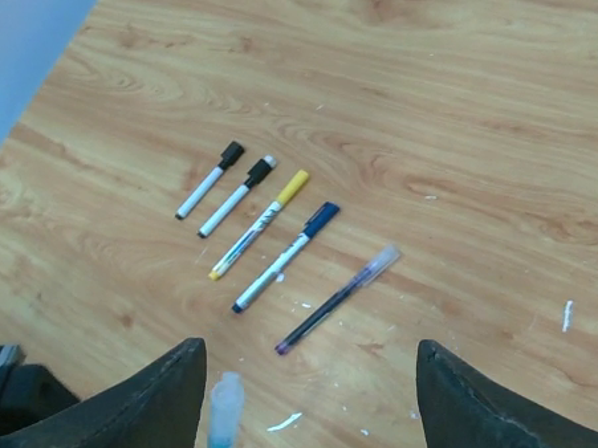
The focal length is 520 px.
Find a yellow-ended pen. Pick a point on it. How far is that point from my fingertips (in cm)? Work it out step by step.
Where the fingertips would meet: at (292, 351), depth ≈ 14.9 cm
Yellow-ended pen: at (301, 176), depth ≈ 51.5 cm
Forward = object depth - fingertip depth = 51.5 - 14.9 = 36.6 cm
Right of the fingertips ≈ -0.7 cm
Down from the fingertips ≈ -12.5 cm
Straight-line distance = √(forward² + right² + down²) = √(36.6² + (-0.7)² + (-12.5)²) = 38.7 cm
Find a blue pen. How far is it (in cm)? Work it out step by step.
Position in the image: (322, 216)
Edge pixels: (234, 310), (334, 204)
Span in the image = √((334 - 234)² + (310 - 204)²) = 146 px
True span ≈ 13.9 cm
Depth = focal length × true span / span in the image = 520 × 13.9 / 146 = 49.5 cm
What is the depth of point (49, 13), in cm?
73.9
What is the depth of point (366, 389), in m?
0.44
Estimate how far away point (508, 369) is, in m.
0.41
